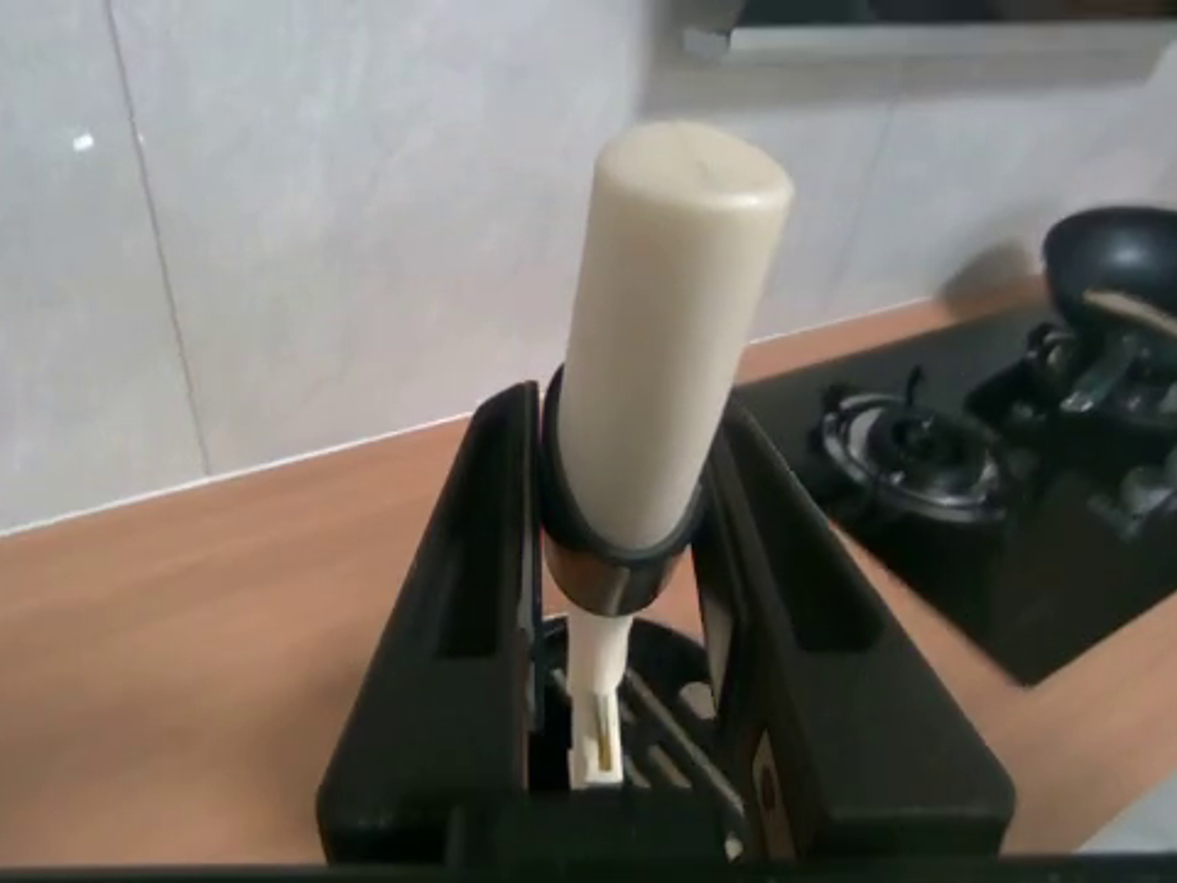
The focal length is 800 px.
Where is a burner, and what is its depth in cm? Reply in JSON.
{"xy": [915, 454], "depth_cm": 77.6}
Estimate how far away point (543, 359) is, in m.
0.83
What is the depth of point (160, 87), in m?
0.51
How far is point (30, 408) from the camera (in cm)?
59.7
